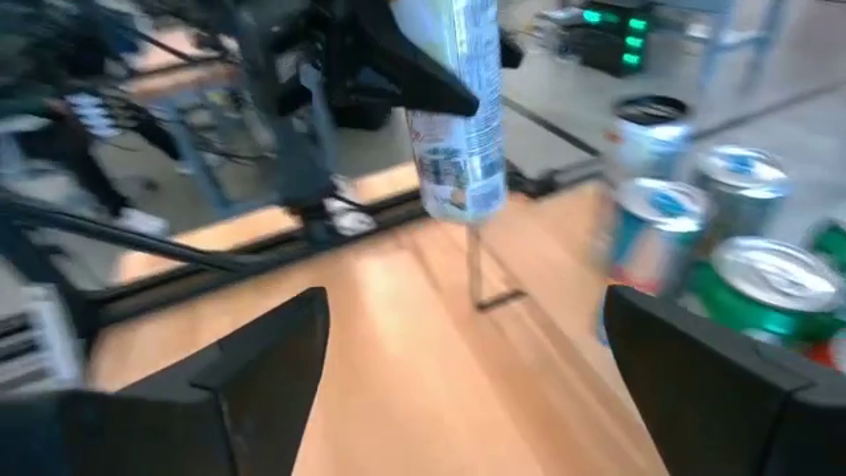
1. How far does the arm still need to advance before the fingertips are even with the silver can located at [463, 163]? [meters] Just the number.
0.165
